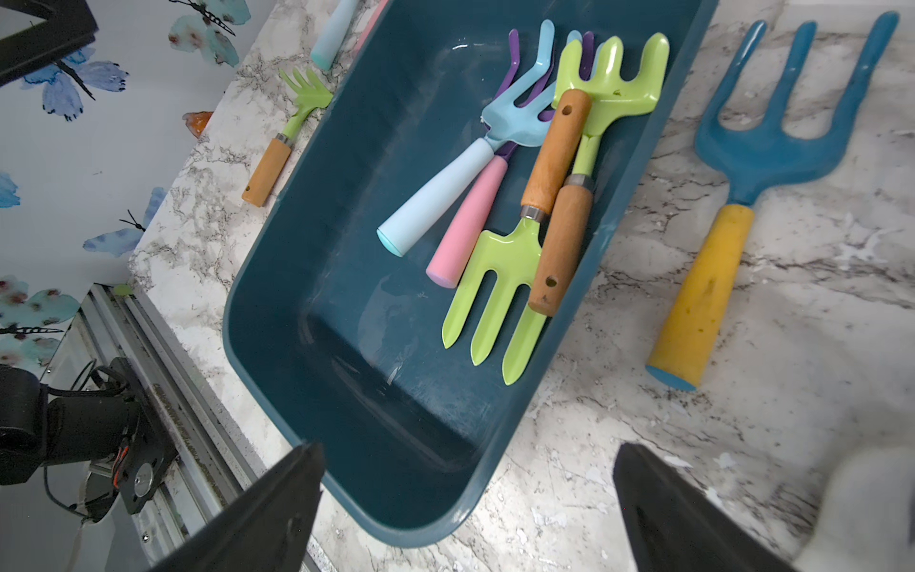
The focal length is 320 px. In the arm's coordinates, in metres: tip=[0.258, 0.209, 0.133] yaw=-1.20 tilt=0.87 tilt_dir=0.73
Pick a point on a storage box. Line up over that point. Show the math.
Storage box: at (307, 276)
Spot straight below the gripper: (502, 449)
Offset right in the image ≈ -0.203 m
Offset up in the image ≈ 0.121 m
Image right, in the arm's axes = (cos(yaw), sin(yaw)) = (cos(-1.20), sin(-1.20)) = (0.362, -0.932)
Image up, in the arm's axes = (-sin(yaw), cos(yaw)) = (0.932, 0.362)
Move = offset right * image right + offset up * image up = -0.203 * (0.362, -0.932) + 0.121 * (0.932, 0.362) = (0.039, 0.233) m
Goal = tip + move = (0.258, 0.209) + (0.039, 0.233) = (0.297, 0.442) m
Length of the move = sqrt(0.039^2 + 0.233^2) = 0.236 m
Lined up before moving (within 0.02 m)? 0.236 >= 0.02, so no
